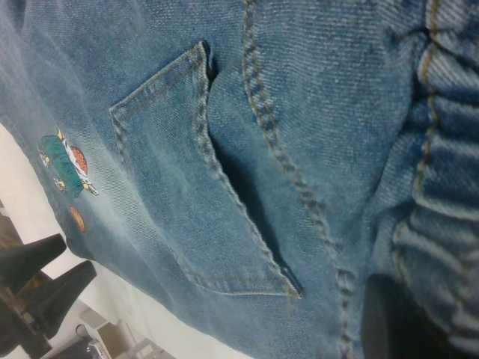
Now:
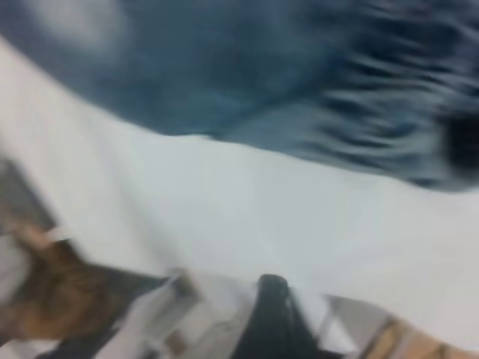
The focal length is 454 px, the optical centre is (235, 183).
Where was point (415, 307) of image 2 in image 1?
out of view
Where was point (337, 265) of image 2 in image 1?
out of view
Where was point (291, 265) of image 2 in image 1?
out of view
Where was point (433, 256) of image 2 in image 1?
out of view
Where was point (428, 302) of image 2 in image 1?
out of view
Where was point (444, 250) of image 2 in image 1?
out of view
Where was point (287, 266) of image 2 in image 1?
out of view
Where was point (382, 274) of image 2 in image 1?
out of view
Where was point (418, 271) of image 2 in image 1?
out of view
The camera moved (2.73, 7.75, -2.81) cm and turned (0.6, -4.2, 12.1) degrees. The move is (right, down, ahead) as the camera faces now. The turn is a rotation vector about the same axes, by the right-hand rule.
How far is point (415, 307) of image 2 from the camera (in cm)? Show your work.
Same point in image 1: out of view, so can't triangulate
Depth ≈ 26.7 cm
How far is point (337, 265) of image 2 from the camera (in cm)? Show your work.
Same point in image 1: out of view, so can't triangulate
Depth ≈ 29.7 cm
